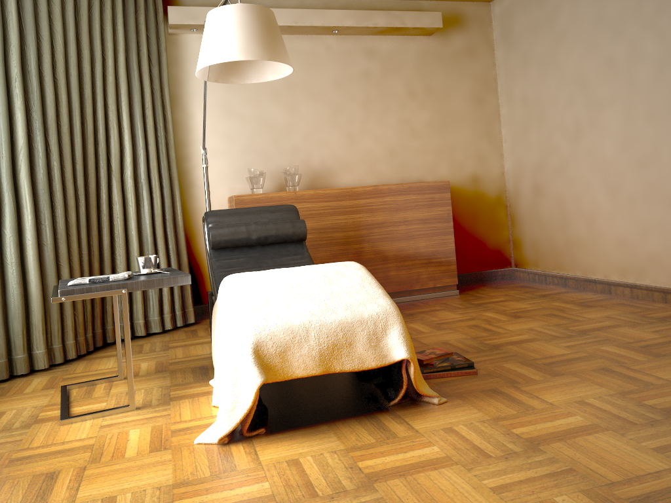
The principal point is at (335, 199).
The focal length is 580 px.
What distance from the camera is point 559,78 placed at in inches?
173

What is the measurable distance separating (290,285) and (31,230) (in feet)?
5.53

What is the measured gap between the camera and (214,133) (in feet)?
14.6

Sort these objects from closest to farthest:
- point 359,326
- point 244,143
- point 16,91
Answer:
point 359,326 < point 16,91 < point 244,143

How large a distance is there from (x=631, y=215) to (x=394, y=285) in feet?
5.54

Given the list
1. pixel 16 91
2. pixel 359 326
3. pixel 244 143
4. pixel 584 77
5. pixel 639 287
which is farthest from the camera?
pixel 244 143

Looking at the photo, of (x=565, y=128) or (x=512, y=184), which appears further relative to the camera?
(x=512, y=184)

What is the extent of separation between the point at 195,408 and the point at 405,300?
2344 millimetres

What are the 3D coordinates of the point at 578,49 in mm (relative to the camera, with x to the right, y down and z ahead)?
(1752, -1080, 4164)

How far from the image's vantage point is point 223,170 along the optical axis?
14.6ft

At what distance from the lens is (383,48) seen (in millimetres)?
4872

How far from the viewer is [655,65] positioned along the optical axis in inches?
139

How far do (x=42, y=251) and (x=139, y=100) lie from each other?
4.02 feet

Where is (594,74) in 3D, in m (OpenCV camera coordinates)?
(1.80, -0.87, 4.04)

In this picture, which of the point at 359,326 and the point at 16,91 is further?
the point at 16,91

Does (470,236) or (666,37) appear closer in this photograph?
(666,37)

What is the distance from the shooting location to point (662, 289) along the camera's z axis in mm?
3602

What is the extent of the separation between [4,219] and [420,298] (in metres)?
2.83

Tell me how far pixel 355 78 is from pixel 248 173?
1275 mm

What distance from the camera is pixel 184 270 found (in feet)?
13.5

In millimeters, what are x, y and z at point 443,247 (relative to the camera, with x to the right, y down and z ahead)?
(839, 370, 4477)

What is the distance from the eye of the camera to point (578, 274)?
14.2 ft

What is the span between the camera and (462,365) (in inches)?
97.9
